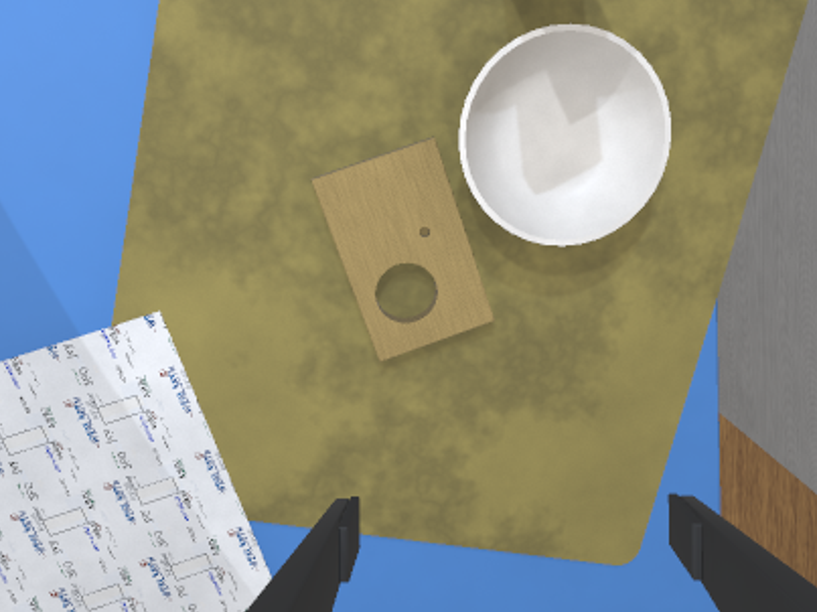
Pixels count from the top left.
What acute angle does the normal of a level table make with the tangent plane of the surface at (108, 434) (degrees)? 90
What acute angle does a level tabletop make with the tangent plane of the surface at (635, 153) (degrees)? 51
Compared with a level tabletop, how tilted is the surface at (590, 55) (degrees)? 52
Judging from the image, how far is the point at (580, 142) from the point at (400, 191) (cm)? 9.8
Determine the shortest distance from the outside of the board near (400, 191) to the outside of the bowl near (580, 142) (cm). 1.5
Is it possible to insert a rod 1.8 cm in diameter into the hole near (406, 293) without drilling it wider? Yes
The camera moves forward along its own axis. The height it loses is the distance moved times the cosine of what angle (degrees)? 17
